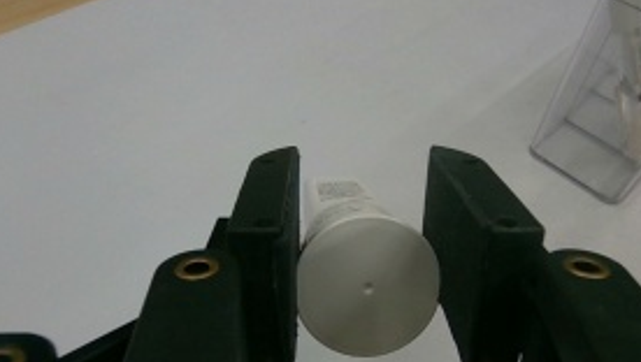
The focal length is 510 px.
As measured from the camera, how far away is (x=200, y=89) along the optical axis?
340 mm

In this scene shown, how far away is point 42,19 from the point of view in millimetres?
407

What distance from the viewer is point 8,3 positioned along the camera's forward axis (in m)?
0.433

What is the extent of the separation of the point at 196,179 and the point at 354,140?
9.6cm

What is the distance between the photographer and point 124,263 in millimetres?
250

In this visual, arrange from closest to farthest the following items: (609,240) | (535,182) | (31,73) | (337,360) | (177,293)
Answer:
(177,293)
(337,360)
(609,240)
(535,182)
(31,73)

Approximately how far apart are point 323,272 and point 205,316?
0.029 m

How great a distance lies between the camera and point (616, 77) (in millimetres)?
242

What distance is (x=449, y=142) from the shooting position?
309 millimetres

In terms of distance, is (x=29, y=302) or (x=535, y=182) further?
(x=535, y=182)

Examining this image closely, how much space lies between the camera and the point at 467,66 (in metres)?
0.362

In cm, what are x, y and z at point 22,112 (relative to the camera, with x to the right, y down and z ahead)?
(-18.8, -4.3, 32.3)

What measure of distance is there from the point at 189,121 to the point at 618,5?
0.778 ft

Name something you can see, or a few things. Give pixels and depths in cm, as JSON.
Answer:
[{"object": "white cylindrical marker", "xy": [368, 279], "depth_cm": 8.9}]

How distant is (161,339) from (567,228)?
0.843 feet

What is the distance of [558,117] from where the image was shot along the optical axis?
32.2 cm

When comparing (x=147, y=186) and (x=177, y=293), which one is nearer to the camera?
(x=177, y=293)

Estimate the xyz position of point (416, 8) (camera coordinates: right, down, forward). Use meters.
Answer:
(0.077, -0.138, 0.412)
